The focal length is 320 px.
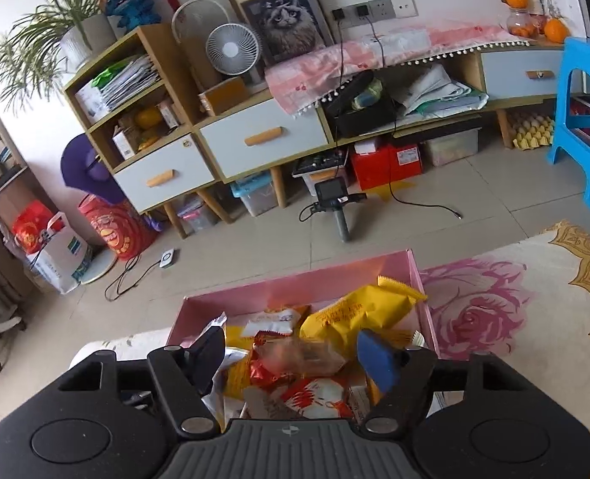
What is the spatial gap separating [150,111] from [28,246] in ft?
3.162

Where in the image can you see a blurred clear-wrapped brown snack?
(298, 357)

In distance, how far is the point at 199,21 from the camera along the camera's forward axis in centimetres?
87.4

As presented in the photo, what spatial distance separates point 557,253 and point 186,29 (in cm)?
119.5

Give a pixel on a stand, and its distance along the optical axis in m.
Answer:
[332, 201], 0.860 m

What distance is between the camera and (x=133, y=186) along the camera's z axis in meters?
1.042

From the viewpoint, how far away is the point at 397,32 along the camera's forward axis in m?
0.810

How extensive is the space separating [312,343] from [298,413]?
5.7cm

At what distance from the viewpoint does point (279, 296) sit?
32.1cm

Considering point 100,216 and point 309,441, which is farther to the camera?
point 100,216

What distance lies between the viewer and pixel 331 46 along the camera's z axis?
875mm

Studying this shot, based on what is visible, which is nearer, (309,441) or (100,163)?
(309,441)

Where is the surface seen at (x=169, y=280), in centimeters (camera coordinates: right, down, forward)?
(-45.3, 14.5, 106.9)

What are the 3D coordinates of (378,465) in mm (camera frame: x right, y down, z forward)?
(14, 38, 42)

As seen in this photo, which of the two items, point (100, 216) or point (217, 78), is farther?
point (100, 216)

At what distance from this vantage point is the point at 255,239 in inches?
41.93

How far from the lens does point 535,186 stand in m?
0.757

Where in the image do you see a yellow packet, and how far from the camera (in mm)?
(362, 310), 238 mm

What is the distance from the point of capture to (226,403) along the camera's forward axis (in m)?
0.200

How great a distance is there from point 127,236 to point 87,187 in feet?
0.985

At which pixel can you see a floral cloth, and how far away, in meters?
(502,318), 0.226 meters
